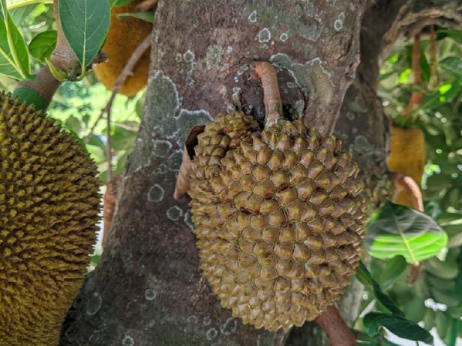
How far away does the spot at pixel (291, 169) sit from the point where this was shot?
81.1 cm

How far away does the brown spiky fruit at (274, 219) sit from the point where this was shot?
80.8 cm

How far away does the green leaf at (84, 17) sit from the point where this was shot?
90.0 cm

